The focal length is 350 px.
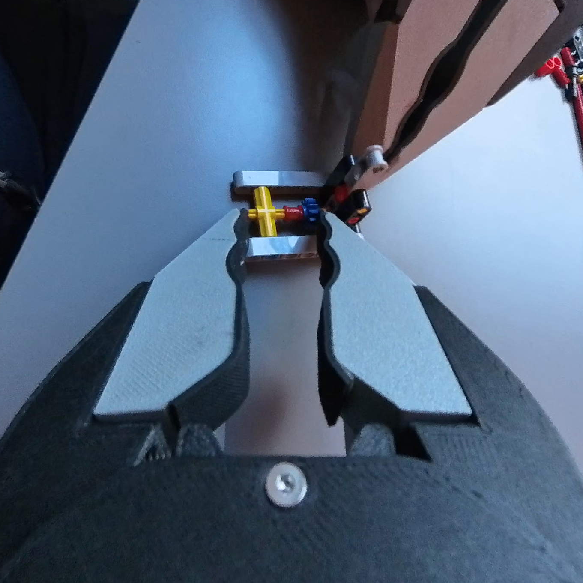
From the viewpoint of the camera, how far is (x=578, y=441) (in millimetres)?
192

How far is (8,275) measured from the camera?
0.401 ft

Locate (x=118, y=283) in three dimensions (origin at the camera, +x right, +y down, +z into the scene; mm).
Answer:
(-68, -5, 133)

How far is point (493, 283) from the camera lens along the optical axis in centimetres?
18.8

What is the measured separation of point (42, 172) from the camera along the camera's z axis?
8.44 inches

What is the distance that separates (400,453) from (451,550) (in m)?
0.022

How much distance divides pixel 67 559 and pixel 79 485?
12 millimetres

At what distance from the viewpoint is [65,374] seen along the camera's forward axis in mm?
71

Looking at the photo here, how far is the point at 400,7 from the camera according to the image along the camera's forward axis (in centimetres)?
10.4

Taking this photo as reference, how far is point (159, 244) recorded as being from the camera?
139mm

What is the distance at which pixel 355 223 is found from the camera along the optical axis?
0.484 feet

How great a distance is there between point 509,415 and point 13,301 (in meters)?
0.151

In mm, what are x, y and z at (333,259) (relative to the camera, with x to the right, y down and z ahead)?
(13, -11, 105)

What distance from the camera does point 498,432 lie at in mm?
65

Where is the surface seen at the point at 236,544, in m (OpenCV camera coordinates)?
(-0.007, 0.031, 0.049)
